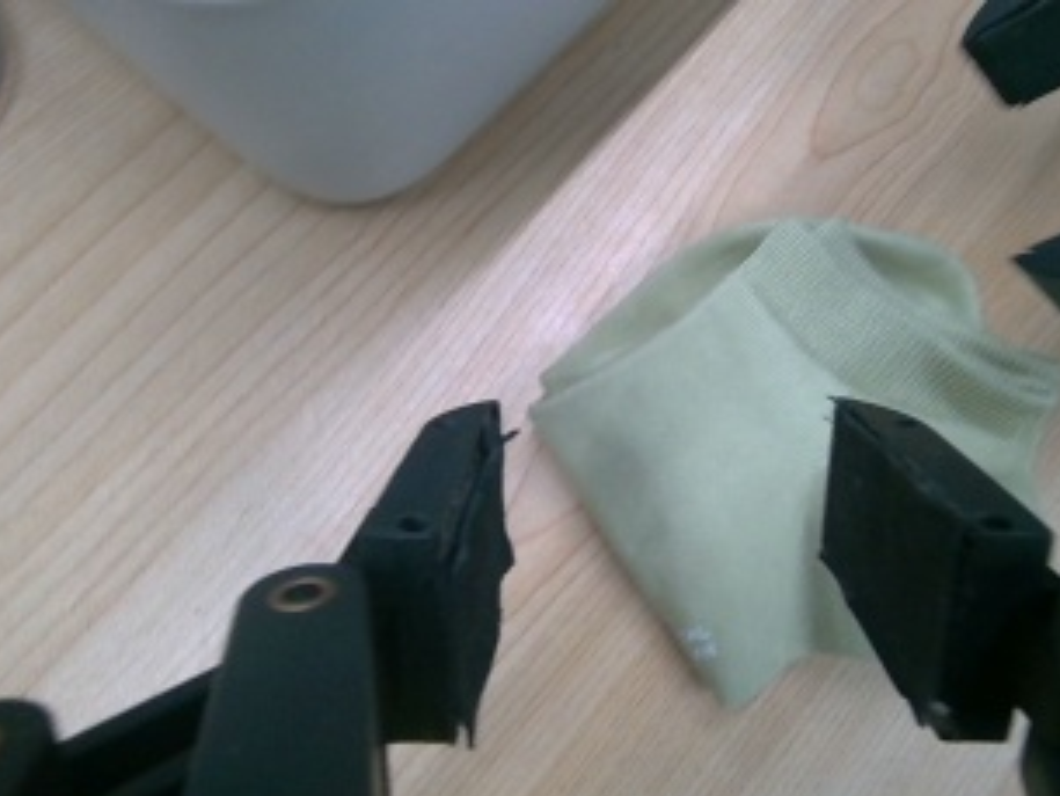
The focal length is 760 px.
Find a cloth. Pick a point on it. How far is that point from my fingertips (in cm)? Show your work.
Where the fingertips would meet: at (652, 467), depth ≈ 11.4 cm
Cloth: at (804, 311), depth ≈ 15.6 cm
Forward = object depth − fingertip depth = 15.6 − 11.4 = 4.2 cm
Right of the fingertips ≈ 3.5 cm
Down from the fingertips ≈ -3.0 cm
Total distance = √(forward² + right² + down²) = √(4.2² + 3.5² + (-3.0)²) = 6.2 cm
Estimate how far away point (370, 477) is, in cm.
17.2
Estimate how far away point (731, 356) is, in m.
0.151
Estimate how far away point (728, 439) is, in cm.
15.2
